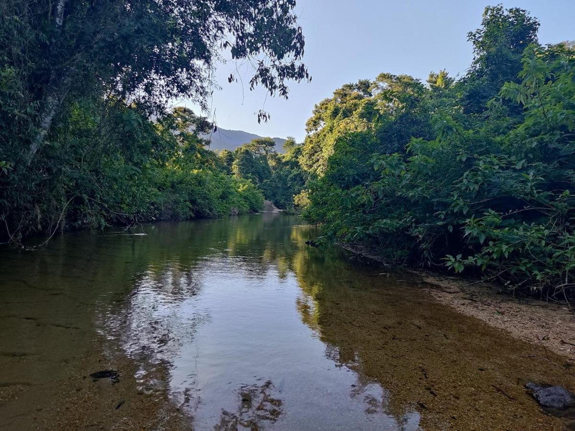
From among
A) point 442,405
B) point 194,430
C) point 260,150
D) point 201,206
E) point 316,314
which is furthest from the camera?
point 260,150

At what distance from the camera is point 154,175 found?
1336 cm

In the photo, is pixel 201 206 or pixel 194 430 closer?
pixel 194 430

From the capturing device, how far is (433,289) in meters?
7.23

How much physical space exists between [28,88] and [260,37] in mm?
4597

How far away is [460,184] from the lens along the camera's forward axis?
6648mm

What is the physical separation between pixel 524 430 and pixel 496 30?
40.2 feet

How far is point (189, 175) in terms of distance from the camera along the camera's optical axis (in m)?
28.5

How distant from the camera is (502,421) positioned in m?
2.74

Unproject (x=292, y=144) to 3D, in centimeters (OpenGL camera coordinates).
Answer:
(91, 1406, -6806)

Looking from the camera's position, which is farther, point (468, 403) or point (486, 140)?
point (486, 140)

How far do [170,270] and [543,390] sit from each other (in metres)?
7.58

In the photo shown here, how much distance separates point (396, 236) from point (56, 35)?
30.5 ft

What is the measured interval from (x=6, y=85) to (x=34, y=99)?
128 centimetres

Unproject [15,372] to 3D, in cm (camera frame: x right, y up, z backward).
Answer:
(-259, -149, -325)

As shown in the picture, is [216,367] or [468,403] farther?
[216,367]

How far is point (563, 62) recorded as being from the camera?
6.66m

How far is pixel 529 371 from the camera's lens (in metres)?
3.59

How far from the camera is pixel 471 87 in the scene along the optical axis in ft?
35.3

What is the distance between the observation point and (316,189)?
1502 centimetres

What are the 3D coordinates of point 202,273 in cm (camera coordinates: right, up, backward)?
(-207, -142, -834)

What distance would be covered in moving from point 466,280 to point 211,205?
90.2 feet

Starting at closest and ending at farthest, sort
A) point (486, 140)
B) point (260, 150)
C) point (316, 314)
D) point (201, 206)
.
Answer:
point (316, 314)
point (486, 140)
point (201, 206)
point (260, 150)
